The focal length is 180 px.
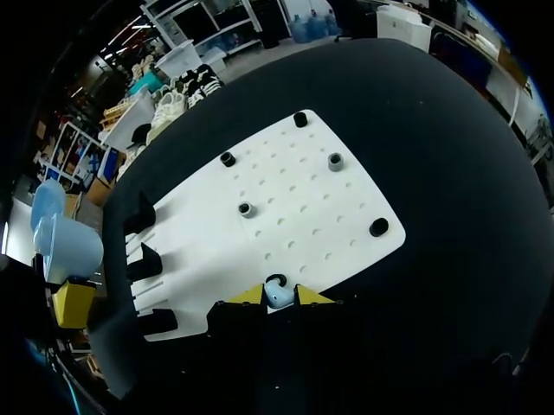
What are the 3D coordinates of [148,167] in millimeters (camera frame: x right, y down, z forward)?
(-226, -85, 244)

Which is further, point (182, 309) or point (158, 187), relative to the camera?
point (158, 187)

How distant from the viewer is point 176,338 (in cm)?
13.6

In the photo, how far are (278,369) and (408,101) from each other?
1.033 feet

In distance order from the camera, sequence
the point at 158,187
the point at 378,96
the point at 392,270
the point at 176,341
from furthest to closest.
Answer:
the point at 158,187 → the point at 378,96 → the point at 176,341 → the point at 392,270

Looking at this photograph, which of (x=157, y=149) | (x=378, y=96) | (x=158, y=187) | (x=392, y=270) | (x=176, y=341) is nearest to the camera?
(x=392, y=270)

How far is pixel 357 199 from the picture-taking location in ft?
0.422

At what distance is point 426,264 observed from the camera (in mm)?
106

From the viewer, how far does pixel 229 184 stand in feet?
0.540

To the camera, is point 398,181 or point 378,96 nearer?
point 398,181

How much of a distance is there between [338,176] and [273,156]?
6.2 cm

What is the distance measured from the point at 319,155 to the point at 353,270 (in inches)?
3.83

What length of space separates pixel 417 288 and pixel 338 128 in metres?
0.162

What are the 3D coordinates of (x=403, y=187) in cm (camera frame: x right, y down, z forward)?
(10.4, -2.5, 12.8)

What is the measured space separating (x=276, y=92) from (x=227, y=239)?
7.82 inches

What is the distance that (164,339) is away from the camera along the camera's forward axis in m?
0.137

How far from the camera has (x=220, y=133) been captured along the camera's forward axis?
0.677 ft

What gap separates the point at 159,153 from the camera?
0.244 m

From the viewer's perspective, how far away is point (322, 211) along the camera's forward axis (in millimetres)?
134

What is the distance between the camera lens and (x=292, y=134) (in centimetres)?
16.3

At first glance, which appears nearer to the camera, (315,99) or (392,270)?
(392,270)

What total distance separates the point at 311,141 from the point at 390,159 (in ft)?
0.248

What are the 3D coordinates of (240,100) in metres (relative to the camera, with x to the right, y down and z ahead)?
(-0.059, -0.168, 0.221)
